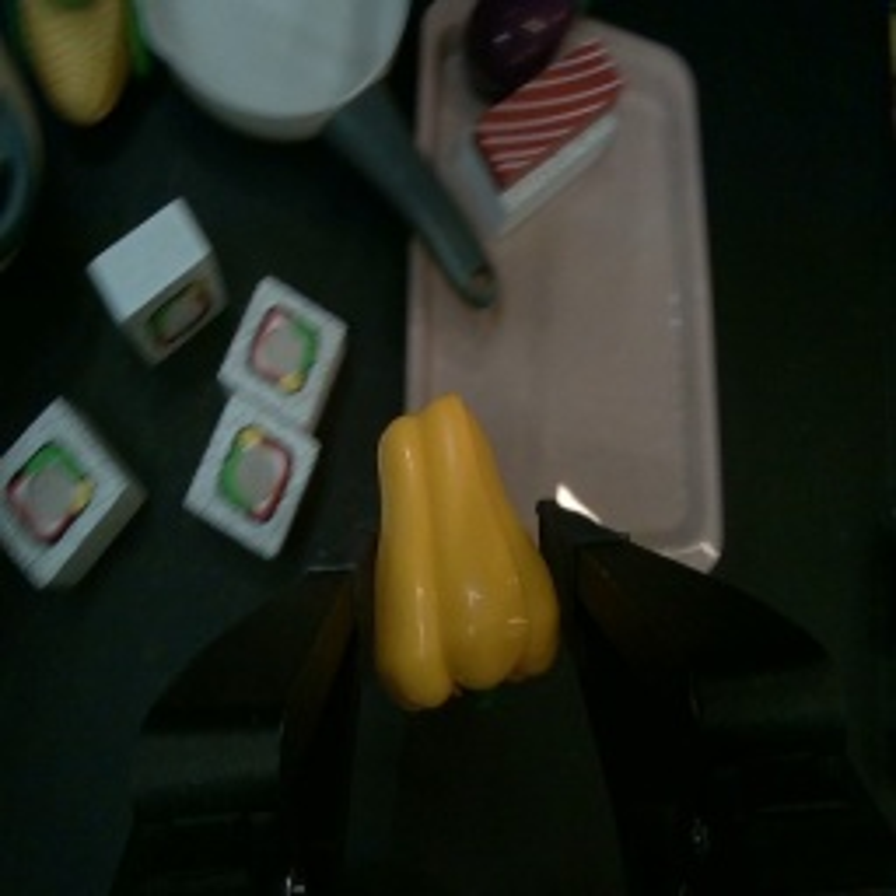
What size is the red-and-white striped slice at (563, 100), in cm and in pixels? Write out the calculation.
True size ≈ 7.3 cm
Opposite edges: (487, 156), (614, 64)
Size in pixels = √((614 − 487)² + (156 − 64)²) = 157 px
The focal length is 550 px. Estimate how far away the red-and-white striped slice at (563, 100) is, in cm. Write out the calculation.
Distance = focal length × true size ÷ size in pixels = 550 × 7.3 ÷ 157 = 25.6 cm
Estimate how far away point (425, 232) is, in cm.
23.1
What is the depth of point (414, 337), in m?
0.239
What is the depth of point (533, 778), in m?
0.229
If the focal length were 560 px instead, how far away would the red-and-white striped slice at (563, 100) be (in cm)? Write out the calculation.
Distance = focal length × true size ÷ size in pixels = 560 × 7.3 ÷ 157 = 26.0 cm
